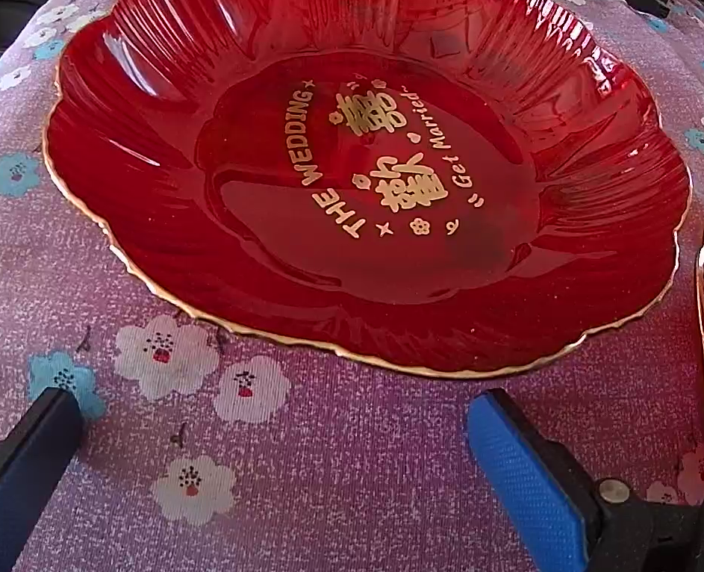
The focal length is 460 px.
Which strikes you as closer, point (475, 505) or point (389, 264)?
point (475, 505)

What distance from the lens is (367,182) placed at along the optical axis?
154 mm

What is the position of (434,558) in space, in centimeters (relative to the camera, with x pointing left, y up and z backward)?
(-2.3, -6.7, -9.8)

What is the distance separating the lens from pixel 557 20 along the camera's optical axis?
154mm

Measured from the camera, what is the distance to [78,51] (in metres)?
0.11

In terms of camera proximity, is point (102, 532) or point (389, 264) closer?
point (102, 532)

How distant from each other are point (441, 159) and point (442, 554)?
13.0 cm

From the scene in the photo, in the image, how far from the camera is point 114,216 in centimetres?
8.9

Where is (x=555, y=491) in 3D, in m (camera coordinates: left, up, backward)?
(-0.039, -0.038, -0.074)

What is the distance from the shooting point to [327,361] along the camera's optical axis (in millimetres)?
120

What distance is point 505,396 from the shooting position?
0.353ft

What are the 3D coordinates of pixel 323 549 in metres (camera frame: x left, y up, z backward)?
(0.004, -0.063, -0.096)

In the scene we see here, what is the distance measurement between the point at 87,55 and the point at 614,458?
8.04 inches

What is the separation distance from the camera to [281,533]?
0.10m

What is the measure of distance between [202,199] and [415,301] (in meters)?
0.07

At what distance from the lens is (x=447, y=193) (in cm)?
15.6

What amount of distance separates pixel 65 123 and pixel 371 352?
0.314 feet

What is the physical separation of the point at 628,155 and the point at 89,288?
0.18 m

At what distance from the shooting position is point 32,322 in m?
0.11

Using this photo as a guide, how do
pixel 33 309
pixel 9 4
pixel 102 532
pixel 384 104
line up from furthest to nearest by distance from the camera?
pixel 9 4, pixel 384 104, pixel 33 309, pixel 102 532

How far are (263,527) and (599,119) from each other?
0.17 m

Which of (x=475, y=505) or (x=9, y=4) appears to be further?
(x=9, y=4)

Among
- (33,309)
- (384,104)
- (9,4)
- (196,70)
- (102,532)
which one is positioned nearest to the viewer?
(102,532)
